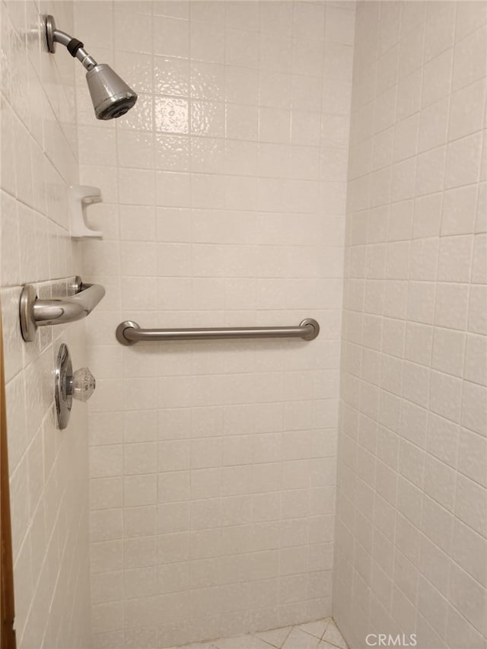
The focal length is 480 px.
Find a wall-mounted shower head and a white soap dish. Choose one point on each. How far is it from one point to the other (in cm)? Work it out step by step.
Wall-mounted shower head: pixel (96, 76), depth ≈ 99.6 cm
White soap dish: pixel (80, 211), depth ≈ 138.3 cm
Difference in the image plane ≈ 25.1 cm
Depth difference = 138.3 - 99.6 = 38.7 cm
Distance = √(difference in the image plane² + depth difference²) = √(25.1² + 38.7²) = 46.1 cm
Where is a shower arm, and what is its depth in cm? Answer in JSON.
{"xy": [68, 44], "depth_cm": 103.0}
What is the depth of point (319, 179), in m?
1.801
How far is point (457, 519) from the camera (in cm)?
127.7
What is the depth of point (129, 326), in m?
1.660
